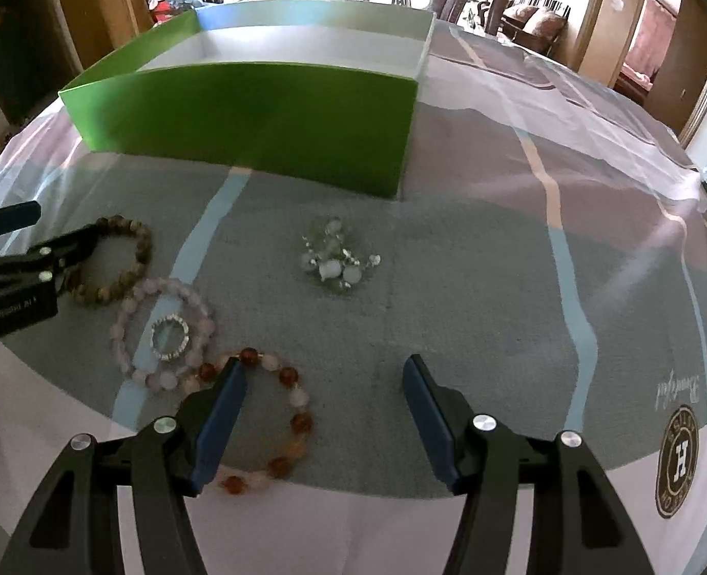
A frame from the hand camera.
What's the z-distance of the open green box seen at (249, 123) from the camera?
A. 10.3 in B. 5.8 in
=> B
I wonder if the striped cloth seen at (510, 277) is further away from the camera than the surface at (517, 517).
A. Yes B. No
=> A
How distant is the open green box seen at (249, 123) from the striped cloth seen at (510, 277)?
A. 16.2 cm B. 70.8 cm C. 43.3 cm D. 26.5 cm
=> A
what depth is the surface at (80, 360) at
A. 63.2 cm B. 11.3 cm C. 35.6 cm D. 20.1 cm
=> B
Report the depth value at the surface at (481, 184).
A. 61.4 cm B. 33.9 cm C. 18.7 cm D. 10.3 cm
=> C
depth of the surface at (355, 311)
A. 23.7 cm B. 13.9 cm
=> B
